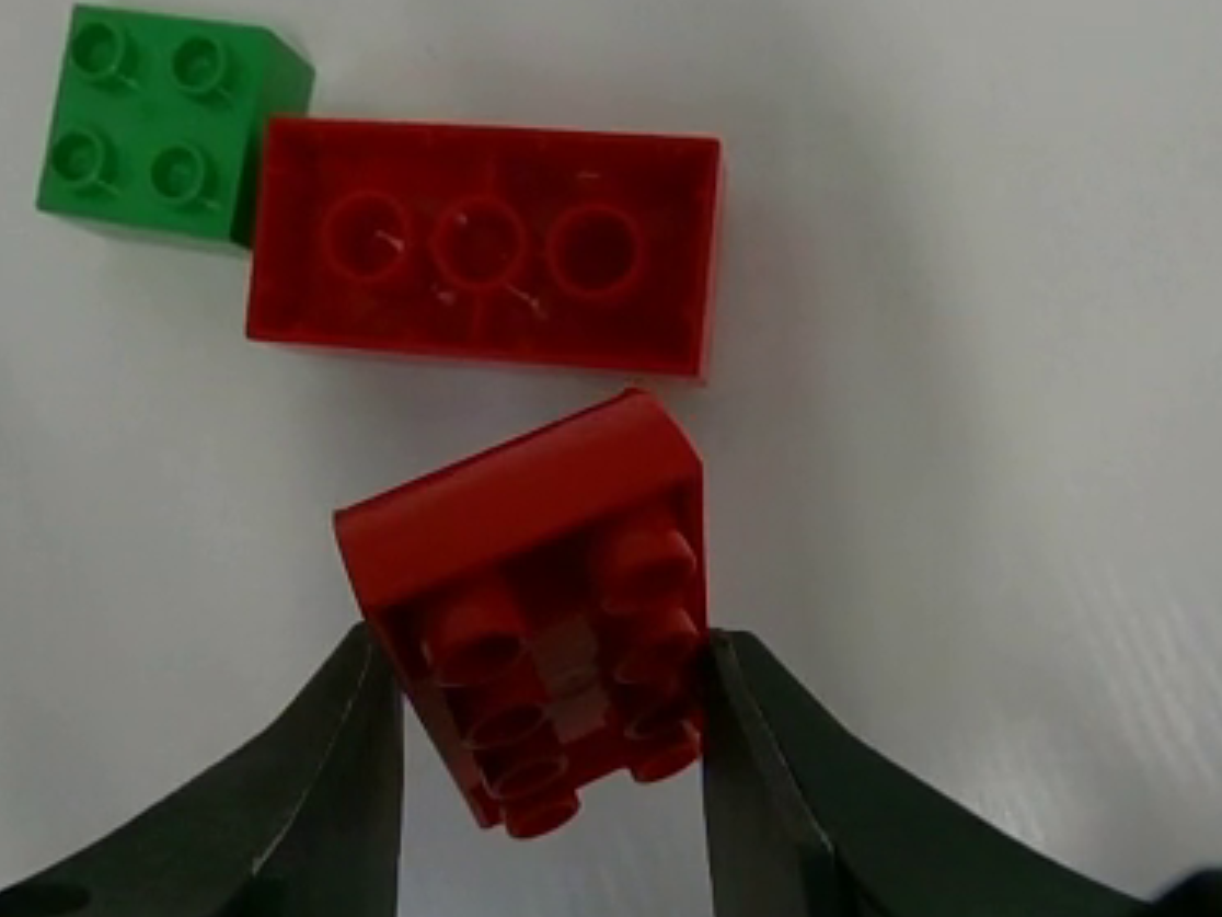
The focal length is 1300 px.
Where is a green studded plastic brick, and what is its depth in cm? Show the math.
Location: (169, 100)
Edges: (158, 230), (196, 20)
Size in pixels = √((196 - 158)² + (230 - 20)²) = 213 px
Physical size ≈ 3.0 cm
Depth = focal length × physical size / size in pixels = 1300 × 3.0 / 213 = 18.3 cm
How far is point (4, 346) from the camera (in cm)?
21.1
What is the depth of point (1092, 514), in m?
0.183
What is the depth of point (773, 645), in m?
0.190
